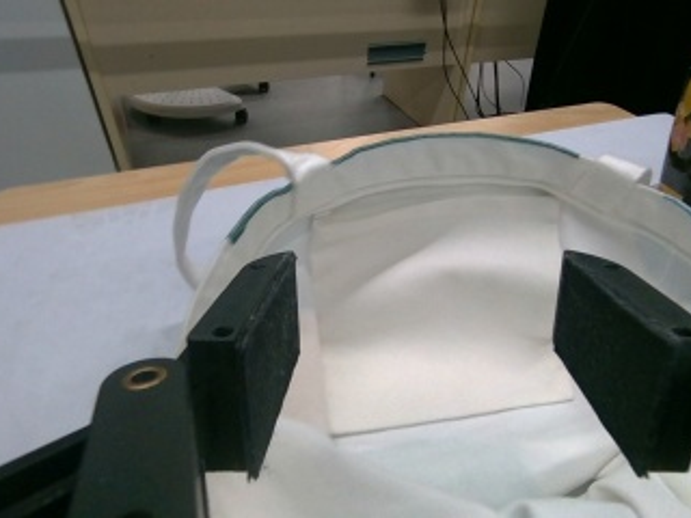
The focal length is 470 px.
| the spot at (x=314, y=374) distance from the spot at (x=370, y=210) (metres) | 0.10 |
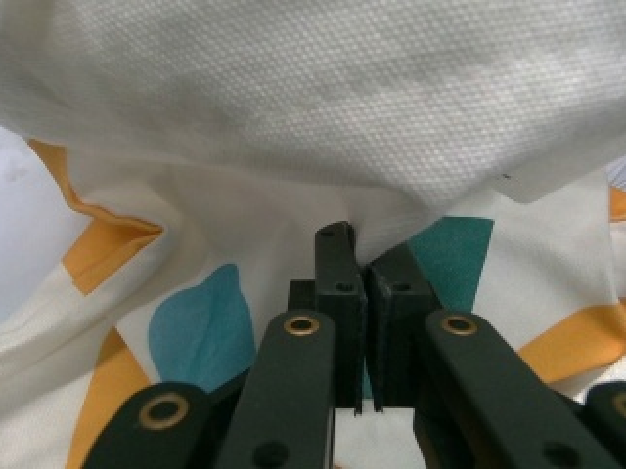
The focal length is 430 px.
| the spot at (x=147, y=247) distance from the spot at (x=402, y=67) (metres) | 0.16 |
